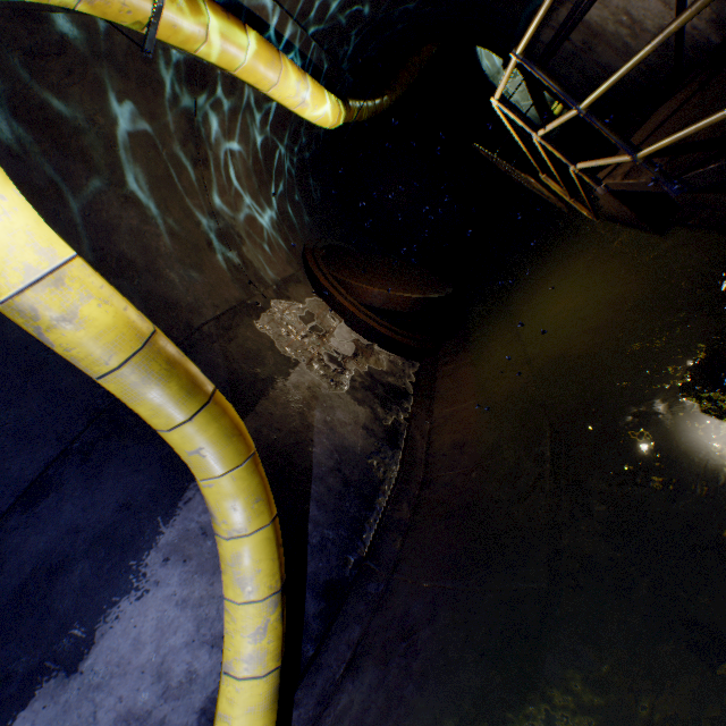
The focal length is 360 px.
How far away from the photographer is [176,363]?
2.07 m

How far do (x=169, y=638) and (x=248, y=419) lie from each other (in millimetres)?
1741

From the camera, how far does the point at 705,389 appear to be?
2137mm

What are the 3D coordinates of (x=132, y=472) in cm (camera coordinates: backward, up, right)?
(-288, -87, -183)

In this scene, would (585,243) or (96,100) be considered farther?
(585,243)

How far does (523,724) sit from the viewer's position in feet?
6.40

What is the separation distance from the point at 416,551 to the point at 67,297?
10.1 feet

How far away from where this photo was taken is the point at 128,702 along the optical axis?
2.64 metres

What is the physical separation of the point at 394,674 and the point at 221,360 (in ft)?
9.68

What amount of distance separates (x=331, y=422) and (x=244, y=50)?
3545mm

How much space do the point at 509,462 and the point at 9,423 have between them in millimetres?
3942

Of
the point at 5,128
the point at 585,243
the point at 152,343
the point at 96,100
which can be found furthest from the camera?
the point at 585,243

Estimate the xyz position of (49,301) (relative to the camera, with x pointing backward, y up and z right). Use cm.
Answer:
(-163, 28, -141)

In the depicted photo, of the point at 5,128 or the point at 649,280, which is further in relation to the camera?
the point at 649,280

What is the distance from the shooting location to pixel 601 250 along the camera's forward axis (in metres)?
4.75

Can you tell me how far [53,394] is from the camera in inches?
107

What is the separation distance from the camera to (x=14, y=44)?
230 centimetres

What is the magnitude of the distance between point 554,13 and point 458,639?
677 centimetres

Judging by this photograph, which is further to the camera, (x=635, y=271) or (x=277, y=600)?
(x=635, y=271)

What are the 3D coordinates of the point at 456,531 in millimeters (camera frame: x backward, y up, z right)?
(-3150, -1462, 812)

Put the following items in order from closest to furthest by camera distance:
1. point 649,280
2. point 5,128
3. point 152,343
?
point 152,343
point 5,128
point 649,280

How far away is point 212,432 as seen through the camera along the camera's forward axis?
87.4 inches

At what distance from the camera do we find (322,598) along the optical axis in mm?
3086
